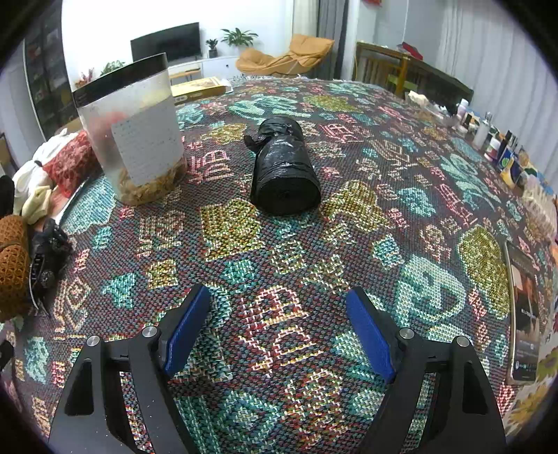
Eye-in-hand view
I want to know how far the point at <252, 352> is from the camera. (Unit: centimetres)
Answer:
about 10.2 centimetres
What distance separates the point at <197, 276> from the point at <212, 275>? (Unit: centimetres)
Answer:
about 1.0 centimetres
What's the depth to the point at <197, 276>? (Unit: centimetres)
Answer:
about 13.0 centimetres
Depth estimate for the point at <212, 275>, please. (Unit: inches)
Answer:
about 5.1 inches
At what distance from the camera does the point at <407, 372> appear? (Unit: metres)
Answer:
about 0.050 metres
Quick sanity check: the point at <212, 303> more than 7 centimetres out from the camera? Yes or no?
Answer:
yes
